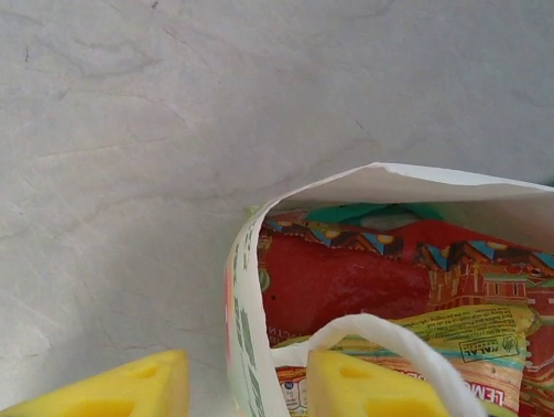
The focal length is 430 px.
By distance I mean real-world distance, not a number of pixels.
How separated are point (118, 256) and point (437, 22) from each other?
1.259 ft

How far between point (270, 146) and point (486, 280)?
0.729 ft

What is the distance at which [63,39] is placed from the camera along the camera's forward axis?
340 mm

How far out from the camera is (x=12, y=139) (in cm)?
32.0

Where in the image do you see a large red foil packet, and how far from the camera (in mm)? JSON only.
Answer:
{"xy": [339, 280], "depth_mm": 225}

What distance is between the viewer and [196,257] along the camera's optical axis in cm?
35.0

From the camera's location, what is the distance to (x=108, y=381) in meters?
0.07

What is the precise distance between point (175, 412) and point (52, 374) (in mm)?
289

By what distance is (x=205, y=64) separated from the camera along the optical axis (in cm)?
37.2

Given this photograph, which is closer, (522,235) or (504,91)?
(522,235)

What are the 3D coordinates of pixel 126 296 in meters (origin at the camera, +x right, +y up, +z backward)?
(-0.118, -0.069, -0.330)

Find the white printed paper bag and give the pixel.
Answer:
(394, 178)

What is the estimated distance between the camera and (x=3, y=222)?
12.25 inches

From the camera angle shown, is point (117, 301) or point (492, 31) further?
point (492, 31)

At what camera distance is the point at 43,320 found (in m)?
0.31

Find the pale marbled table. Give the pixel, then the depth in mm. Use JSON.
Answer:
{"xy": [64, 109], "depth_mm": 333}

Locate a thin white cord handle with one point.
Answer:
(416, 346)

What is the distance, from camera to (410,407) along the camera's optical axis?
7.2cm

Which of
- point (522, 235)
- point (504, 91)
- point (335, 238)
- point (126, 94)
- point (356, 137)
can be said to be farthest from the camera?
point (504, 91)

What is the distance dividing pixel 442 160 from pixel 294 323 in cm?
27.7

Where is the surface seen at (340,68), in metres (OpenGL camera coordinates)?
(0.059, 0.131, -0.410)
